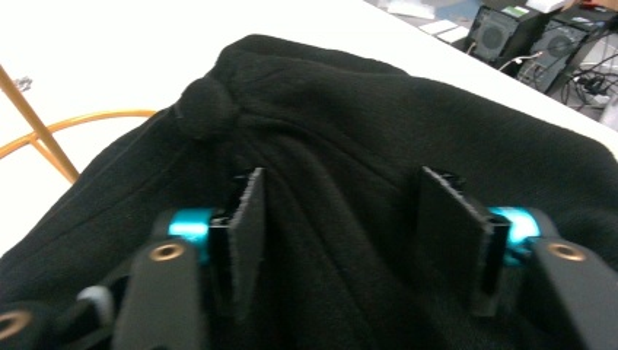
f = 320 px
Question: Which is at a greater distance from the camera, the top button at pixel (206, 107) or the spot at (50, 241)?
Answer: Farther: the top button at pixel (206, 107)

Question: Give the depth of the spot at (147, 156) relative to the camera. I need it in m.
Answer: Approximately 0.111 metres.

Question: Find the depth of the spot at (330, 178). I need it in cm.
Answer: Roughly 10.6 centimetres from the viewpoint.

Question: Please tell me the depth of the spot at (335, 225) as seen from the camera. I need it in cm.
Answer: It's roughly 9.7 centimetres from the lens.

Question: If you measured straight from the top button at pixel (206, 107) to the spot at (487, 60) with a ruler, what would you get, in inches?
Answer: I'd say 56.7 inches.

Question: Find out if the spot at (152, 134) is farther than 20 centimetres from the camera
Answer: No.

